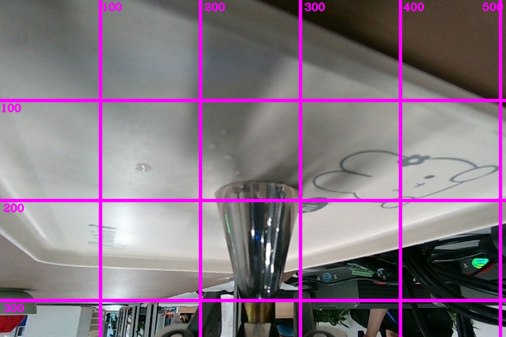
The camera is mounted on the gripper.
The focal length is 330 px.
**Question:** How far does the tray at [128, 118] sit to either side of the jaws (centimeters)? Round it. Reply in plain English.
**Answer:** Measured sideways from the fingers, the position of the tray at [128, 118] is 3 centimeters to the left.

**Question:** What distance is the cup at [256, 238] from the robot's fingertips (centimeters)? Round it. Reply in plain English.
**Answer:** Right now, the cup at [256, 238] is 5 centimeters from the gripper tips.

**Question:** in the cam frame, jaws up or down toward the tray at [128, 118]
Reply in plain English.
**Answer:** In the gripper's camera frame, the direction toward the tray at [128, 118] is up.

